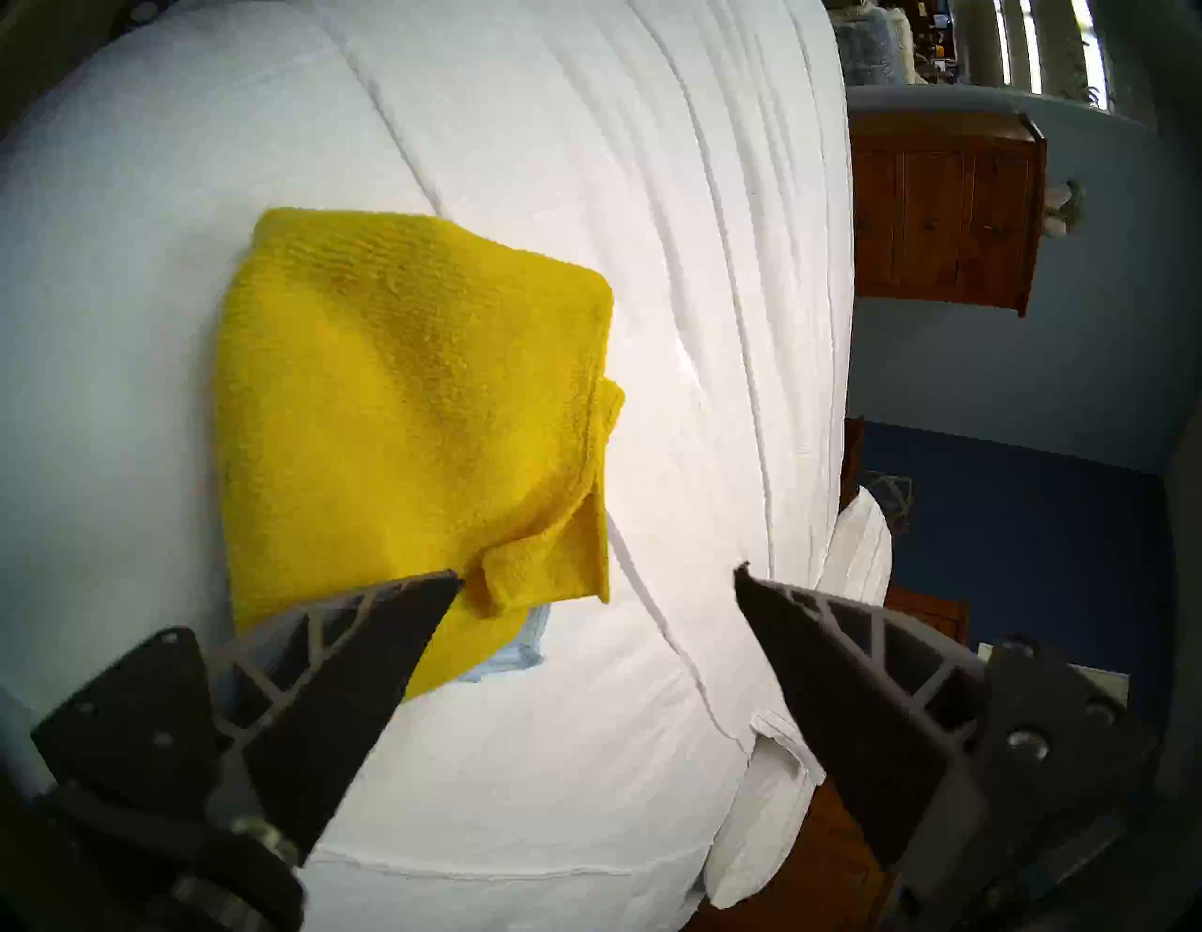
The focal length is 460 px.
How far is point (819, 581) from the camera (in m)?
1.285
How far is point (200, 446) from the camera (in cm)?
11.4
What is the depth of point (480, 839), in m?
0.231
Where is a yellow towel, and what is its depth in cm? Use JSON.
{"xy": [419, 406], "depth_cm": 12.6}
